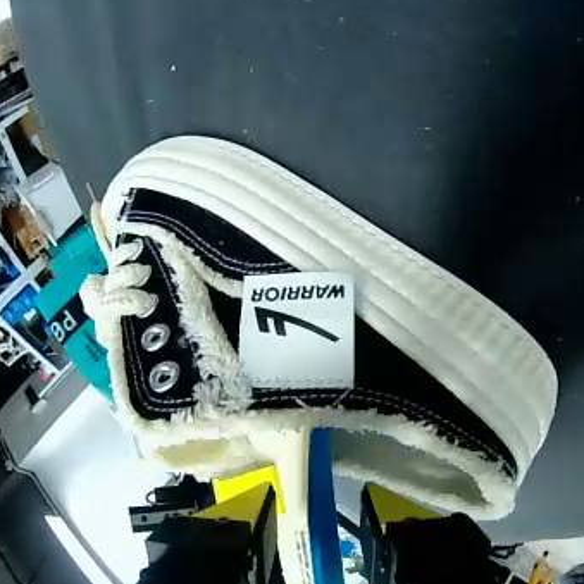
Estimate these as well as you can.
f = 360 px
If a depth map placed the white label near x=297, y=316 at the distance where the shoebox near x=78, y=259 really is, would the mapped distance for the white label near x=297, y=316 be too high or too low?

Too high

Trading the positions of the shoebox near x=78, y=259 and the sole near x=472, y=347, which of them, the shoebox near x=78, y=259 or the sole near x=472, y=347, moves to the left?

The sole

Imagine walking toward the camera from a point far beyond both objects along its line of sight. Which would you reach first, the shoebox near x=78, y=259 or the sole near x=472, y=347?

The shoebox

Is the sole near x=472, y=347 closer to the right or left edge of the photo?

Right

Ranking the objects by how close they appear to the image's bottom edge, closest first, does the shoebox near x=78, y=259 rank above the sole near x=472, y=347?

No

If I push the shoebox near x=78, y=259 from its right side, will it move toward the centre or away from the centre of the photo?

Away from the centre

